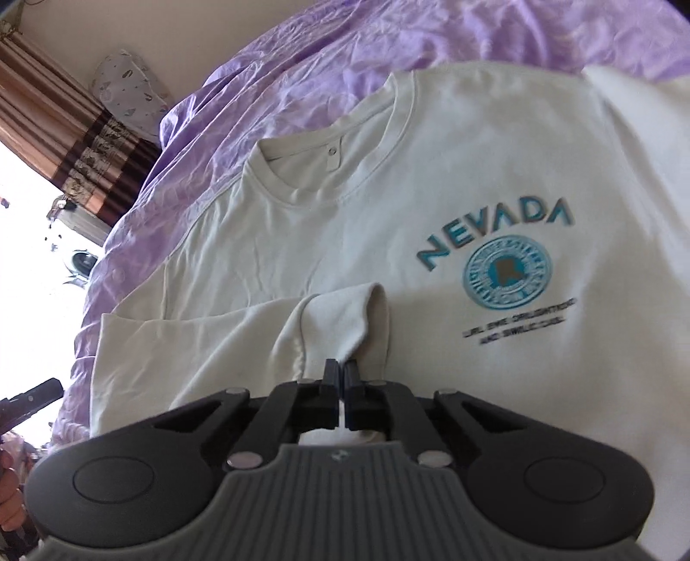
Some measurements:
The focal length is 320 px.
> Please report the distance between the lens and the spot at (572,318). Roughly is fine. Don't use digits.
one hundred seventeen millimetres
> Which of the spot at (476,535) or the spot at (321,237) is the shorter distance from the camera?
the spot at (476,535)
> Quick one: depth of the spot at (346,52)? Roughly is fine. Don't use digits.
three hundred seventy-one millimetres
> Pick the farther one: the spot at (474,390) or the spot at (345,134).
the spot at (345,134)
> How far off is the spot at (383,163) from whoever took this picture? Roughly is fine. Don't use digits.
two hundred thirty-eight millimetres
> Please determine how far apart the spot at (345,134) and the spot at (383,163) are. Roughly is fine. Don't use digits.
sixty-nine millimetres
